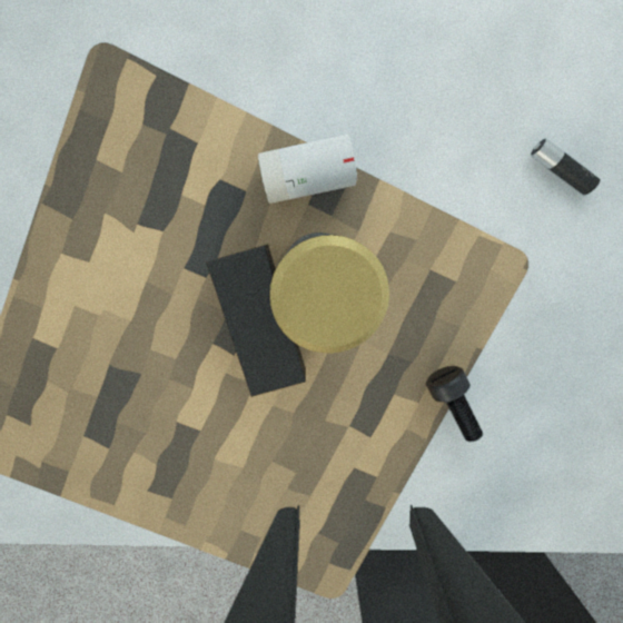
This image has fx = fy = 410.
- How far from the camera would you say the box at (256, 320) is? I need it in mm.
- Around 284 mm.
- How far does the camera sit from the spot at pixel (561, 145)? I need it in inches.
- About 11.6 in.
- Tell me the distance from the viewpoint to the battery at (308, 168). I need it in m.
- 0.263 m.
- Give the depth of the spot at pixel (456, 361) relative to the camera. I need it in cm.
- I'd estimate 32.6 cm.
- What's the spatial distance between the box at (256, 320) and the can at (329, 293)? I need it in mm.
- The distance is about 117 mm.
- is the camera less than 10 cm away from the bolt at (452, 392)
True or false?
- False
